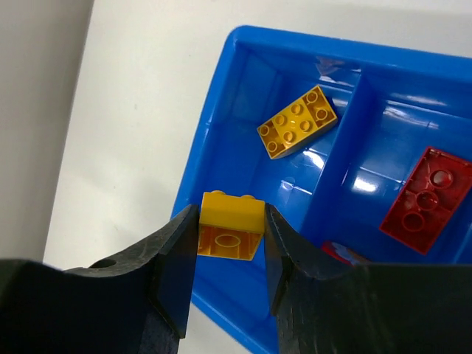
### Check whether the width of the yellow lego at <308, 117> is under 0.065 m. (Y/N)
Y.

### Tell me how long the yellow lego at <308, 117> is, end to end. I need it in m.
Around 0.061 m.

### Which one's further back, the red lego at <438, 184> or the yellow lego at <308, 117>?
The yellow lego.

